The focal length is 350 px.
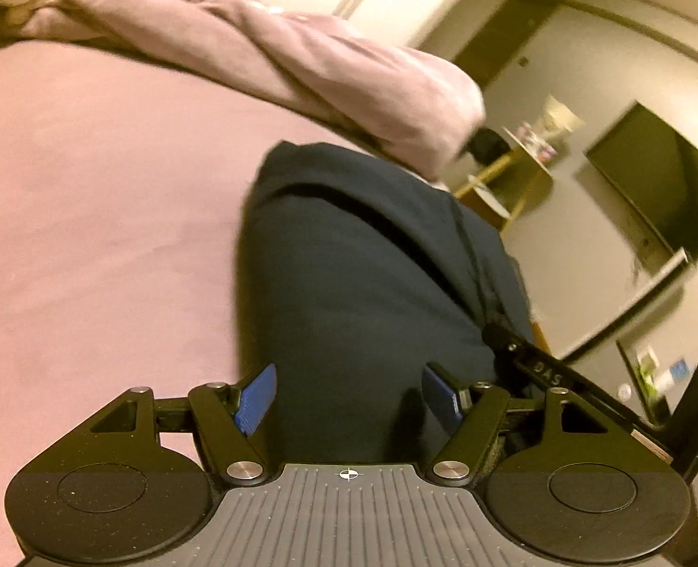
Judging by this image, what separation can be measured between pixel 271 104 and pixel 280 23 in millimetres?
182

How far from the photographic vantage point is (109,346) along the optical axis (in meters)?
0.196

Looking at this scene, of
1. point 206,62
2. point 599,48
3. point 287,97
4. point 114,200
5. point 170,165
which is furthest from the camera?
point 599,48

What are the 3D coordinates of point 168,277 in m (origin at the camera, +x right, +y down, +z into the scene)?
(-0.149, -0.005, 0.261)

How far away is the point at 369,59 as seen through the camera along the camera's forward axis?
0.600 meters

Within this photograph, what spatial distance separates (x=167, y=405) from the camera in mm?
85

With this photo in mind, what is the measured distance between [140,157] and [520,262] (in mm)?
2133

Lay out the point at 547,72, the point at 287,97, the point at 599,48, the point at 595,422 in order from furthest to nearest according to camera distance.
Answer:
the point at 547,72, the point at 599,48, the point at 287,97, the point at 595,422

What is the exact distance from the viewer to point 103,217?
0.841ft

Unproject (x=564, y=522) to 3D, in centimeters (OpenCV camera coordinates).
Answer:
(3.7, 4.1, 4.1)

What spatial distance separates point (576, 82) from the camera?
1.804 m

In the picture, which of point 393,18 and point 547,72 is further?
point 547,72

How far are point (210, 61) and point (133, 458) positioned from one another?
66.4cm

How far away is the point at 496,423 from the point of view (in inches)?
3.06

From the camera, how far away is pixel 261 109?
560 millimetres

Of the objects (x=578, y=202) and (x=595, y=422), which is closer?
(x=595, y=422)

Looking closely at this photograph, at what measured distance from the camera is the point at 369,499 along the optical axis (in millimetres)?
54

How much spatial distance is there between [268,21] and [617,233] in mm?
1873

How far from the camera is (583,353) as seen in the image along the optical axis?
1241 mm

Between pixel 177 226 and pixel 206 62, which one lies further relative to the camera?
pixel 206 62

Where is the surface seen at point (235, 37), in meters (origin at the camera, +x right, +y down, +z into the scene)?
(-0.212, -0.462, 0.512)

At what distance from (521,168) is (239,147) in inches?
86.67

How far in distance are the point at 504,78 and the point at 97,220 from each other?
3246 mm
